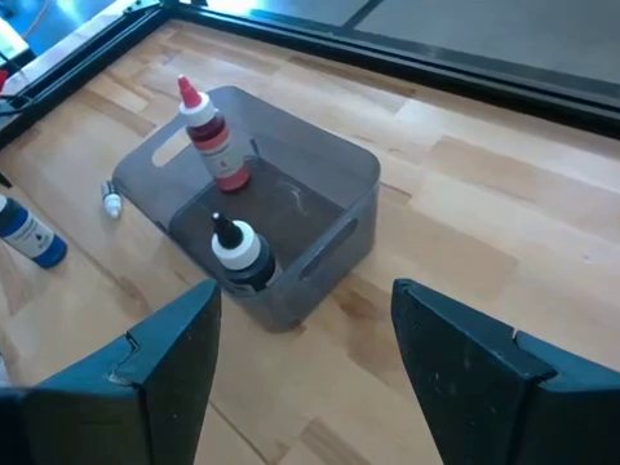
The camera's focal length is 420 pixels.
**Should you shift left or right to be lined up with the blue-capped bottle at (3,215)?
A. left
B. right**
A. left

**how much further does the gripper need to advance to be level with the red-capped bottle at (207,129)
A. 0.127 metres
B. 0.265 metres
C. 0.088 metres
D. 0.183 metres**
B. 0.265 metres

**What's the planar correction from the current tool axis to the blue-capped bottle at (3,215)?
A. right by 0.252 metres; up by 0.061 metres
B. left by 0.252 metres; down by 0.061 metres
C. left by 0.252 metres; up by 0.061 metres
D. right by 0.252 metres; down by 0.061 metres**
B. left by 0.252 metres; down by 0.061 metres

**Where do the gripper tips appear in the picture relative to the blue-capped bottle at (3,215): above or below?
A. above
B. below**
B. below

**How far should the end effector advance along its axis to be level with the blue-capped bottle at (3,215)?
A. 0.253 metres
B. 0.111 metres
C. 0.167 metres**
A. 0.253 metres

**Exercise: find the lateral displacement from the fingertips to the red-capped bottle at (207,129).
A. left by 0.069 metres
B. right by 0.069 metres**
A. left by 0.069 metres

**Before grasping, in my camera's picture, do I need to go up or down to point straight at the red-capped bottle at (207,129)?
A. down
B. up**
B. up

